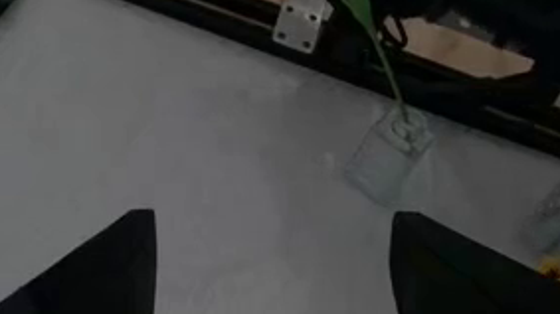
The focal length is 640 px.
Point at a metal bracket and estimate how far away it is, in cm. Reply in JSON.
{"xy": [307, 8], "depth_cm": 75.6}
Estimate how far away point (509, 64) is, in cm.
83.5
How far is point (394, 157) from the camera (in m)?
0.598
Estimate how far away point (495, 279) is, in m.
0.079
